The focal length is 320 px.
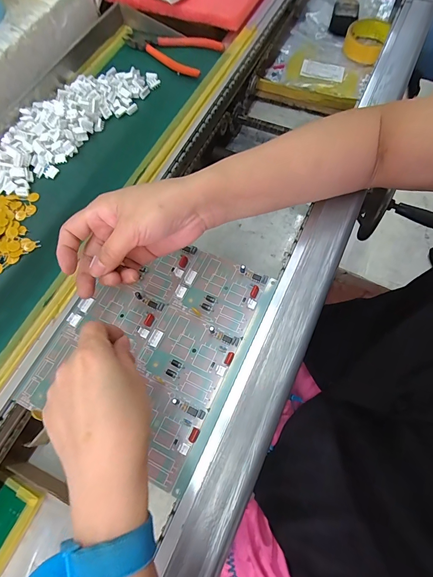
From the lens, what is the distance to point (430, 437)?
0.697ft

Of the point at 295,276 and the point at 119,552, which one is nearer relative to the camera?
the point at 119,552

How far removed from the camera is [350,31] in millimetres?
560

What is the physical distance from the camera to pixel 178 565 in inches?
9.28

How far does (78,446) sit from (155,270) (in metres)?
0.196

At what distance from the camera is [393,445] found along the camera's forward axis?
238mm

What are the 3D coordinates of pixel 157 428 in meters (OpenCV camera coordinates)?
(-0.053, 0.125, 0.284)

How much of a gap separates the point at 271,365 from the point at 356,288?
1.330ft

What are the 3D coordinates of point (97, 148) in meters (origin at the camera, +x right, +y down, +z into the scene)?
(-0.153, -0.181, 0.411)

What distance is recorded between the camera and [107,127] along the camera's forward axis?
420 millimetres

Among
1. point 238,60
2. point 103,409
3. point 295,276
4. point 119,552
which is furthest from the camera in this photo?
point 238,60

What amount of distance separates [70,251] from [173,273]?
111mm

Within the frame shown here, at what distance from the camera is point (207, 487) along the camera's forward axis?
257 millimetres

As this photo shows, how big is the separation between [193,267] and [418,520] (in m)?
0.269

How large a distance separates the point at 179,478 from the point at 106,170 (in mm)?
354

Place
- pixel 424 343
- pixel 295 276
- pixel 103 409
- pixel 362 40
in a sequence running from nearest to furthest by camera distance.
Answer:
pixel 103 409 < pixel 424 343 < pixel 295 276 < pixel 362 40

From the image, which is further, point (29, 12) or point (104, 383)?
point (29, 12)

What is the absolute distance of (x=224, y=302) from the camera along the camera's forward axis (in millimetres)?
330

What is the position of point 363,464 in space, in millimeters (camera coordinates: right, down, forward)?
(119, 142, 257)

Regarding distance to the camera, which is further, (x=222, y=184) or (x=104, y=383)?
(x=222, y=184)

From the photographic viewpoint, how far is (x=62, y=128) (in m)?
0.393

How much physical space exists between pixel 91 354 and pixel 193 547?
0.550ft

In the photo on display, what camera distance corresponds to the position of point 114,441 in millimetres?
186
